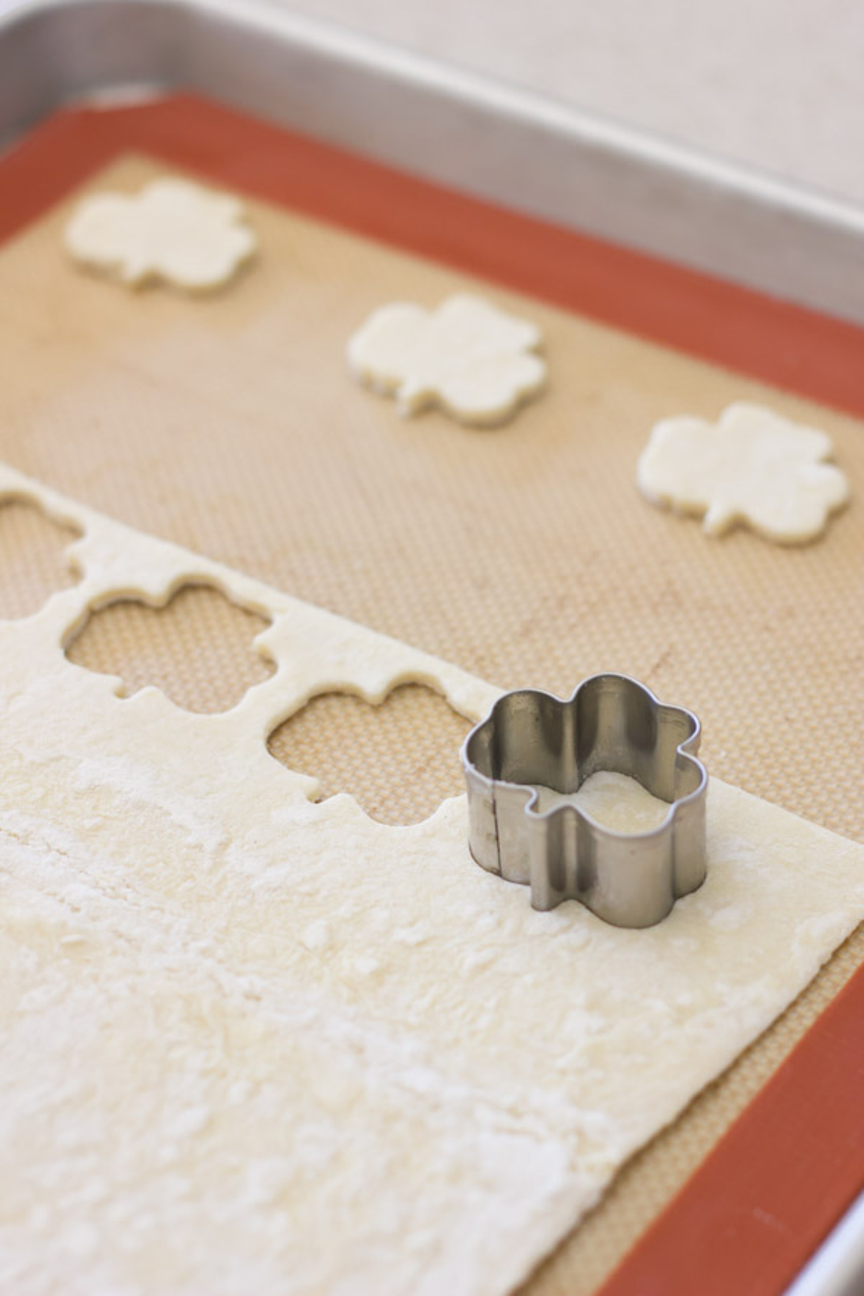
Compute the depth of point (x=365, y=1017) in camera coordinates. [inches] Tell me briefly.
The camera sees point (x=365, y=1017) at a depth of 12.9 inches.

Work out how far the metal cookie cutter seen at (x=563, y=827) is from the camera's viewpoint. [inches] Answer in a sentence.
Relative to the camera, the metal cookie cutter seen at (x=563, y=827) sits at a depth of 13.0 inches.

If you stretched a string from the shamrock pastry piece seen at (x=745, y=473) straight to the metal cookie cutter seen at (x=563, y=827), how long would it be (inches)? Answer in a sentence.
A straight line from the shamrock pastry piece seen at (x=745, y=473) to the metal cookie cutter seen at (x=563, y=827) would be 3.9 inches long.

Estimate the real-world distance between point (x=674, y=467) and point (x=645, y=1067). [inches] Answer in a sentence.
Measured point to point, point (x=674, y=467) and point (x=645, y=1067) are 4.9 inches apart.

